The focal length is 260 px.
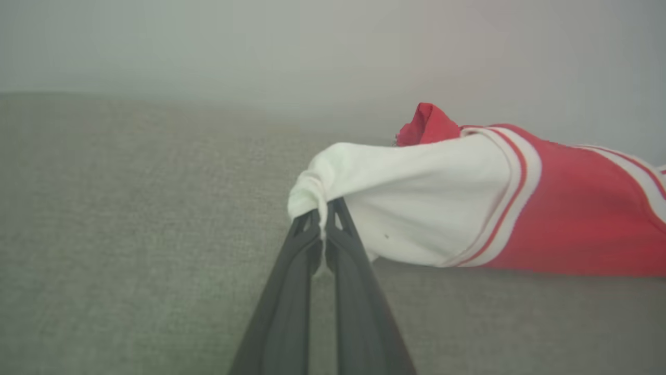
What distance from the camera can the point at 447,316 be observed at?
0.521 ft

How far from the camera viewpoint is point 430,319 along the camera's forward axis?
155 mm

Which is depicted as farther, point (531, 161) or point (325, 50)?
point (325, 50)

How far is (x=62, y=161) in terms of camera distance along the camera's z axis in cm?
17.9

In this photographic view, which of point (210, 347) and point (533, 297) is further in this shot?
point (533, 297)

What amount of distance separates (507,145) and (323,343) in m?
0.142

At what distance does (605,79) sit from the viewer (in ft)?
1.154

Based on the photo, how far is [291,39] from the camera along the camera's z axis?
34.3 centimetres

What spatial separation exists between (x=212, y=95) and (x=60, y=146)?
24.7cm

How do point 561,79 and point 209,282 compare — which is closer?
point 209,282

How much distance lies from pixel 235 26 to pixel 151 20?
117 millimetres

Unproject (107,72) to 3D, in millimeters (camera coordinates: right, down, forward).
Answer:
(-354, -170, 389)

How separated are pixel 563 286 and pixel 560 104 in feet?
1.084

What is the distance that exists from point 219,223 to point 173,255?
3.2 centimetres

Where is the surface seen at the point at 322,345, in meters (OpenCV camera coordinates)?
(-0.004, 0.087, 0.132)

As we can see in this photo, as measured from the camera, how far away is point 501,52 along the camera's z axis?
33.8 centimetres

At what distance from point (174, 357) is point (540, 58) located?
1.630 ft

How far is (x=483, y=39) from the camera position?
32.9 cm

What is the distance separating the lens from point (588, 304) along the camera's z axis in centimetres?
18.9

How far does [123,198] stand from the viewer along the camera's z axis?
0.548 feet

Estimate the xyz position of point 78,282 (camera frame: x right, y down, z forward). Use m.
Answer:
(-0.133, 0.055, 0.128)

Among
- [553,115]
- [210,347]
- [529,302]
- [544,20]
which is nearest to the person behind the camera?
[210,347]

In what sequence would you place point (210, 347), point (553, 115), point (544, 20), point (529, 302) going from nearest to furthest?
point (210, 347) < point (529, 302) < point (544, 20) < point (553, 115)
